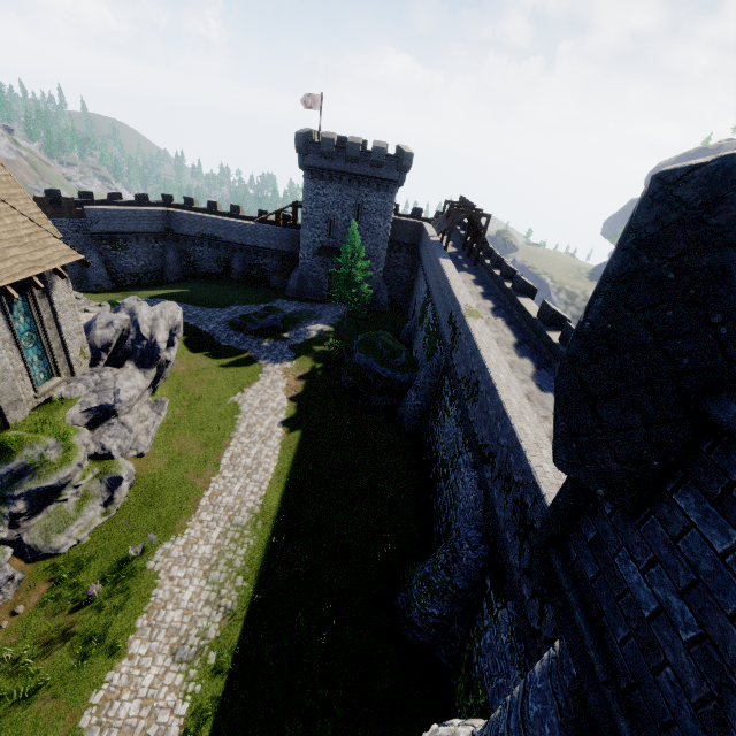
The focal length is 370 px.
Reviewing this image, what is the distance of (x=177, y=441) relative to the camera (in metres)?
21.4

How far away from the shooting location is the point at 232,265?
4641 centimetres

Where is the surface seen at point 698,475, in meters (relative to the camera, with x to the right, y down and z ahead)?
(1.68, 0.55, 1.88)

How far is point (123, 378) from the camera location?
771 inches

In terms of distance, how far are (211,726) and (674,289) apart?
1685 cm

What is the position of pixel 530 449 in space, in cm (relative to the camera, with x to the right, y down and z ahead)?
(452, 225, 1023)

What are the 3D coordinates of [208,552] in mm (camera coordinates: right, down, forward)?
(-7162, 8299, 16547)

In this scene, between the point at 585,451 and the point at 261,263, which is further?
the point at 261,263

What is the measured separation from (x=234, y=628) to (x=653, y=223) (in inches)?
696

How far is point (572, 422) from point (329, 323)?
37.6 m

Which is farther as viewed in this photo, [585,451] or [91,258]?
[91,258]

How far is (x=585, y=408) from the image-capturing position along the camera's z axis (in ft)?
7.43

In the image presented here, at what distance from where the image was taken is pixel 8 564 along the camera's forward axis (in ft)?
46.0

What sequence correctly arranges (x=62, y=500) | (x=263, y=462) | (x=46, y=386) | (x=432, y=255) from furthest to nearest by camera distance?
1. (x=432, y=255)
2. (x=263, y=462)
3. (x=46, y=386)
4. (x=62, y=500)

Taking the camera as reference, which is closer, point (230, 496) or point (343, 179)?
point (230, 496)

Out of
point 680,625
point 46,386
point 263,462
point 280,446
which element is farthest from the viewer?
point 280,446

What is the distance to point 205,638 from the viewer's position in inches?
543

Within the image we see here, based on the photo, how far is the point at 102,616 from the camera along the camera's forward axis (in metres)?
13.8

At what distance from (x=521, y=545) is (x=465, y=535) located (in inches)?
154

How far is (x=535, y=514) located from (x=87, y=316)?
98.2 ft

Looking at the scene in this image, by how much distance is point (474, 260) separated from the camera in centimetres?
3180

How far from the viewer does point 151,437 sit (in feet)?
66.4

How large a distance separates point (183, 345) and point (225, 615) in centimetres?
2127
